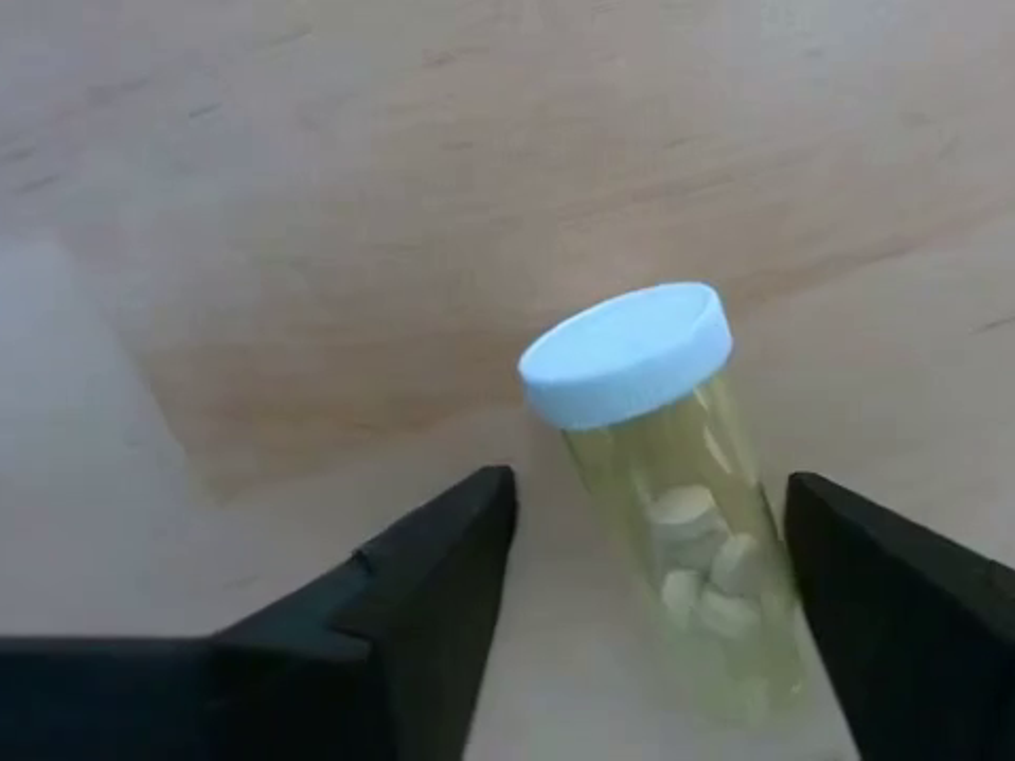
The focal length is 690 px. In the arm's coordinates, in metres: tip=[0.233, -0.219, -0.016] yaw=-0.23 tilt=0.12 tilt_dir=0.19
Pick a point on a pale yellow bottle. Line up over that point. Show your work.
Pale yellow bottle: pixel (674, 507)
Where the gripper would land: (659, 505)
Gap right in the image ≈ -0.001 m
Gap up in the image ≈ 0.007 m
Image right, in the arm's axes = (cos(yaw), sin(yaw)) = (cos(-0.23), sin(-0.23)) = (0.974, -0.228)
Image up, in the arm's axes = (-sin(yaw), cos(yaw)) = (0.228, 0.974)
Move = gap right × image right + gap up × image up = -0.001 × (0.974, -0.228) + 0.007 × (0.228, 0.974) = (0.001, 0.007) m
Target = tip + move = (0.233, -0.219) + (0.001, 0.007) = (0.234, -0.212) m
Length of the move = √(0.001² + 0.007²) = 0.007 m
Lined up before the move (within 0.02 m)? 0.007 < 0.02, so yes
